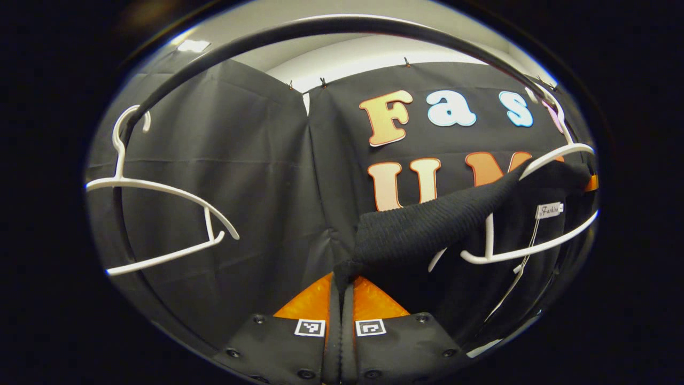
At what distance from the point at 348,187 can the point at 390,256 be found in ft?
2.29

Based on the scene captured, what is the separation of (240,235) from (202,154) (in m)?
0.33

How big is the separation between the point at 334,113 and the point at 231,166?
628 millimetres

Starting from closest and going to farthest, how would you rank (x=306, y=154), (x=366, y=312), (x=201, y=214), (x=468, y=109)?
(x=366, y=312) < (x=201, y=214) < (x=468, y=109) < (x=306, y=154)

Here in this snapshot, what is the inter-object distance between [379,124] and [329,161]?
31.2 centimetres

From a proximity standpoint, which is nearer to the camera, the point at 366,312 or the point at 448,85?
the point at 366,312

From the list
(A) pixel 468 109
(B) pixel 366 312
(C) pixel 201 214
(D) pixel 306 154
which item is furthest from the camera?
(D) pixel 306 154

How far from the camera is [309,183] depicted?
0.80 m

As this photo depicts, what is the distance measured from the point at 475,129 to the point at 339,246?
2.875 ft

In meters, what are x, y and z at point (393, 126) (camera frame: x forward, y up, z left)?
(0.685, 0.345, -0.231)

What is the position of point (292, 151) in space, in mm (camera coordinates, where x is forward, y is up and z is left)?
(767, 238, 237)

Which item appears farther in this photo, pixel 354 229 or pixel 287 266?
pixel 354 229

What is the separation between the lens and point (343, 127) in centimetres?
80.9

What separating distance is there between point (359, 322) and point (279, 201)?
64.6 cm

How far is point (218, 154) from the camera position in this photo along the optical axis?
45.3 centimetres

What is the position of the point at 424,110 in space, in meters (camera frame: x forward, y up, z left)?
(0.616, 0.427, -0.368)

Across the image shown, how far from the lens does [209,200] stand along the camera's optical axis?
1.335 feet

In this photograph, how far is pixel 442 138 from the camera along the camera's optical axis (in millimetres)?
588

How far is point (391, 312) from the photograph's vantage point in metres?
0.07

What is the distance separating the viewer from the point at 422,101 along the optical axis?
24.18 inches

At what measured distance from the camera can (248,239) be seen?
0.51 m

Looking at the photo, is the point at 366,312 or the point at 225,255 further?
the point at 225,255

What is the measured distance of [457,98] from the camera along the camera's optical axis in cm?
52.8
